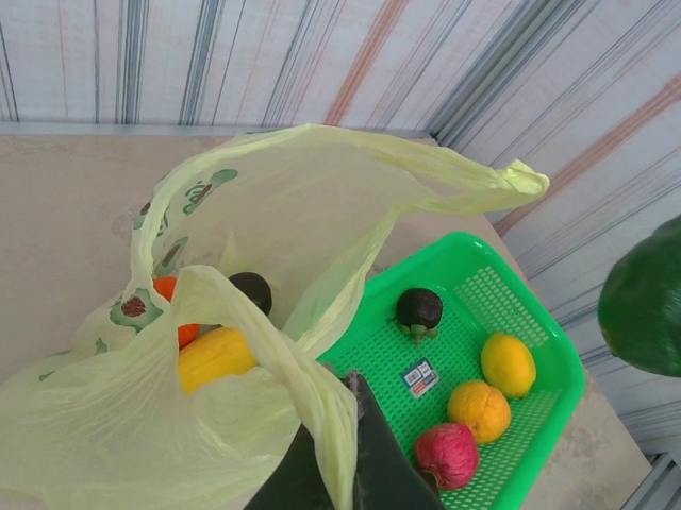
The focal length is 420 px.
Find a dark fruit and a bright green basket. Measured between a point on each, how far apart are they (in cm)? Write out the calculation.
Dark fruit: pixel (420, 308), depth ≈ 54.8 cm
Bright green basket: pixel (468, 248), depth ≈ 60.3 cm
Gap in the image plane ≈ 11.4 cm
Depth gap = 60.3 - 54.8 = 5.5 cm
Total distance = sqrt(gap in the image plane^2 + depth gap^2) = sqrt(11.4^2 + 5.5^2) = 12.7 cm
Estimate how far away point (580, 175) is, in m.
0.73
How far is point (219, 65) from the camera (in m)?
0.57
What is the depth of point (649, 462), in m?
0.67
